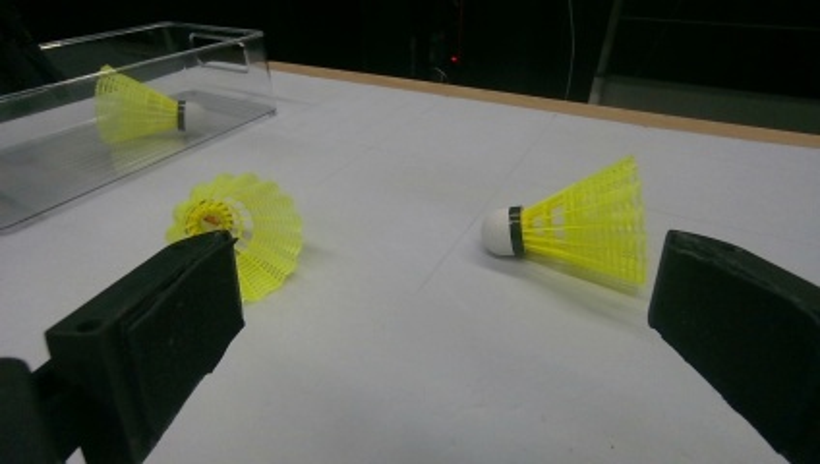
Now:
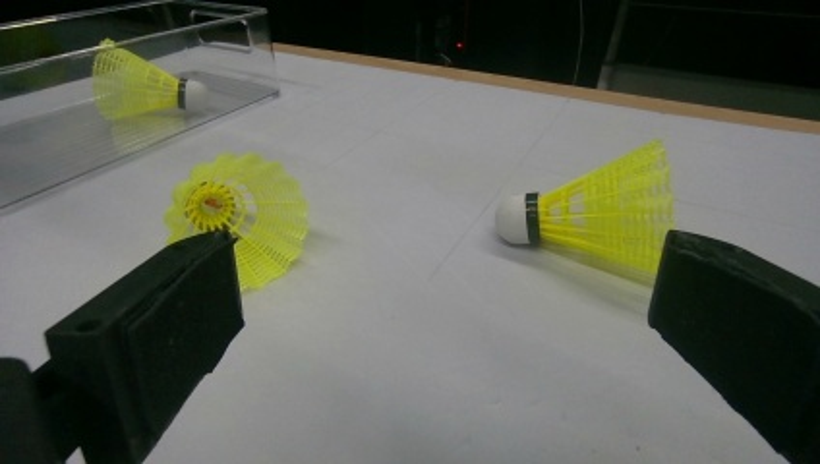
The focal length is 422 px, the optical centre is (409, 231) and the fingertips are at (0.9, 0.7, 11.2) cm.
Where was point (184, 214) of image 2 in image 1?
[184, 231]
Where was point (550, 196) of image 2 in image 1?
[532, 209]
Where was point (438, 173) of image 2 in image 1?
[428, 187]
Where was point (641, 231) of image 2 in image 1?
[616, 242]
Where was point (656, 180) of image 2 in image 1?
[628, 194]
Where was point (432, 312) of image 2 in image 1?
[421, 322]
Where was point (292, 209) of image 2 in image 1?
[287, 225]
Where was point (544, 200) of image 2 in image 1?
[527, 213]
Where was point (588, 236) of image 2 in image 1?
[568, 247]
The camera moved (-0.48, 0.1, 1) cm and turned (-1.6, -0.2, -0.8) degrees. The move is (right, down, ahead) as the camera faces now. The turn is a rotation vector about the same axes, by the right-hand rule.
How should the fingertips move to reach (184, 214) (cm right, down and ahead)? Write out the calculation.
Match in image 1: (184, 231)
Lens distortion: small
Without the rotation = (184, 231) rotated by (1.6, 0.2, 0.8) degrees = (186, 216)
Shift in x = 186 − 184 = 2 px, too small to triangulate
Depth ≈ 20.6 cm
Right of the camera = (x − centre x) × depth ÷ focal length = (184 − 409) × 20.6 ÷ 422 = -11.0 cm
Down from the camera = (y − centre y) × depth ÷ focal length = (214 − 231) × 20.6 ÷ 422 = -0.8 cm
Offset = (right, down, depth) − fingertips = (-11.0, -0.8, 20.6) − (0.9, 0.7, 11.2) = (-11.9, -1.5, 9.4) cm
Would the fingertips close on that exact spot? no
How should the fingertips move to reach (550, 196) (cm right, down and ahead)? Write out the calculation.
Match in image 1: (532, 209)
Lens distortion: small
Without the rotation = (532, 209) rotated by (1.6, 0.2, 0.8) degrees = (534, 199)
Shift in x = 534 − 550 = -16 px
Pixels from centre = 534 − 409 = 125 px
Depth = (focal length × move right − pixels from centre × move ahead) ÷ shift = (422 × (-0.48) − 125 × 1) ÷ (-16) = (-202.56 − 125) ÷ (-16) = -327.56 ÷ (-16) = 20.5 cm
Right of the camera = (x − centre x) × depth ÷ focal length = (550 − 409) × 20.5 ÷ 422 = 6.8 cm
Down from the camera = (y − centre y) × depth ÷ focal length = (196 − 231) × 20.5 ÷ 422 = -1.7 cm
Offset = (right, down, depth) − fingertips = (6.8, -1.7, 20.5) − (0.9, 0.7, 11.2) = (5.9, -2.4, 9.3) cm
Would the fingertips close on that exact spot? no
